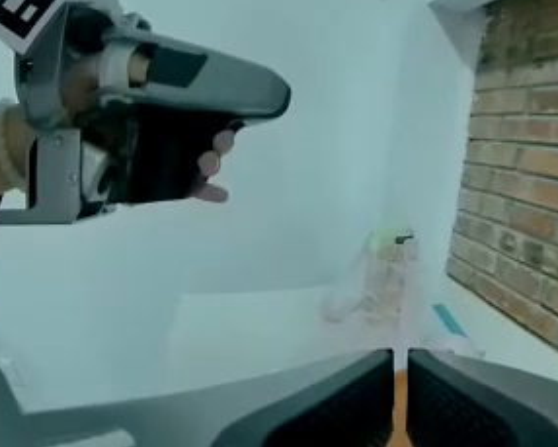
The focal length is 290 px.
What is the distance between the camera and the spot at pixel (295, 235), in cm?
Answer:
70.9cm
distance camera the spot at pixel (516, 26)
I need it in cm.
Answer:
39.3cm
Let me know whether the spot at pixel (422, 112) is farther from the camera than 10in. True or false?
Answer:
true
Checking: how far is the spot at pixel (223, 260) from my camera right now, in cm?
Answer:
71.3cm
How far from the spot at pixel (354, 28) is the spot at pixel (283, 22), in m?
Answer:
0.171m
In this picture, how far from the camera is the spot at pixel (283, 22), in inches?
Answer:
25.1in
